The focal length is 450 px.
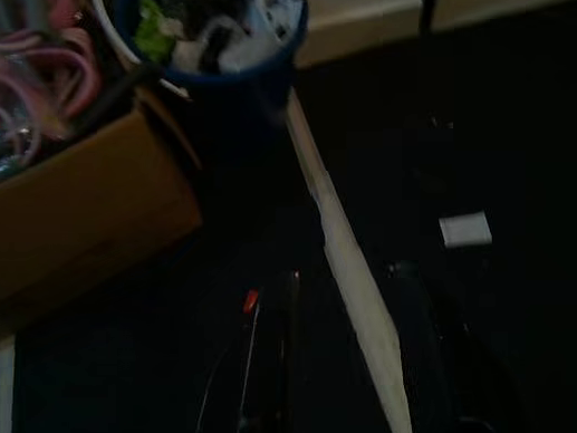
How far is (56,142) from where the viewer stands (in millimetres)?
609

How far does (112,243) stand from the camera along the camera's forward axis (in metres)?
0.793

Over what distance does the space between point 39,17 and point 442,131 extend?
75.4cm

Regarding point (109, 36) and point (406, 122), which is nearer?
point (109, 36)

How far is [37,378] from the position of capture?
32.51 inches

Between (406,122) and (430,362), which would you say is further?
(406,122)

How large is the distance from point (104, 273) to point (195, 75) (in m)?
0.418

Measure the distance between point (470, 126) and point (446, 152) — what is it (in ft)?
0.289

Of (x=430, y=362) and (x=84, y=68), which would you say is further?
(x=84, y=68)

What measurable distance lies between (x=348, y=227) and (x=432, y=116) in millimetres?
329

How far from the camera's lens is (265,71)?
0.707 m

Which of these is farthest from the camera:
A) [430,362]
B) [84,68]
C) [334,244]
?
[334,244]

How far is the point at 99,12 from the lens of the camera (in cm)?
68.2

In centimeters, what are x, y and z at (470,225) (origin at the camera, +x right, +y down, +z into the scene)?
(35.1, 1.8, 85.1)

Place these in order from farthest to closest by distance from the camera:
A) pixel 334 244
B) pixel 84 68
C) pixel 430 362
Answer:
pixel 334 244
pixel 84 68
pixel 430 362

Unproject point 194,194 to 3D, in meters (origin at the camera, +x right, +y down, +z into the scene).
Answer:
(-0.194, -0.046, 0.959)

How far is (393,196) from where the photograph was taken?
903 mm

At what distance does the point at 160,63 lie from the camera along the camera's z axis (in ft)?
2.395

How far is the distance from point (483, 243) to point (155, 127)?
614mm

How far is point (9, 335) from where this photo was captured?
860 mm

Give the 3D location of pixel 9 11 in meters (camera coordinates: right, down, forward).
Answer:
(-0.397, -0.292, 0.669)

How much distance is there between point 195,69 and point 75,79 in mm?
181

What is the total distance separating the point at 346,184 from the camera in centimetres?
93.1
